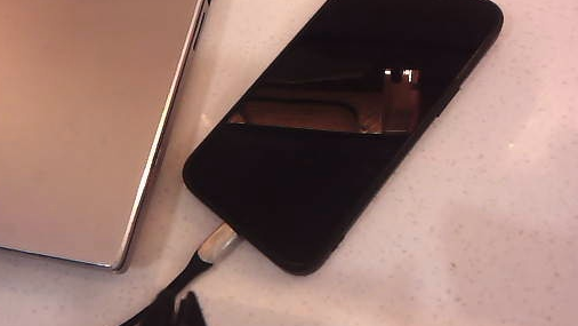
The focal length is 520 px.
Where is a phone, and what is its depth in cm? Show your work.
Position in the image: (348, 113)
Edge pixels: (282, 51), (407, 151)
Apparent size = √((407 - 282)² + (151 - 51)²) = 160 px
Physical size ≈ 8.0 cm
Depth = focal length · physical size / apparent size = 520 · 8.0 / 160 = 26.0 cm
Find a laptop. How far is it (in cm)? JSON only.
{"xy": [29, 68], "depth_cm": 29.0}
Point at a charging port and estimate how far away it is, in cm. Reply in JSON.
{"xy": [233, 231], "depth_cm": 23.2}
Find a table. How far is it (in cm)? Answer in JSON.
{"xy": [496, 272], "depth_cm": 20.6}
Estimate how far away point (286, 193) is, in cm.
23.2
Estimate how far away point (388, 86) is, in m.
0.246
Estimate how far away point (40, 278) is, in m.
0.247
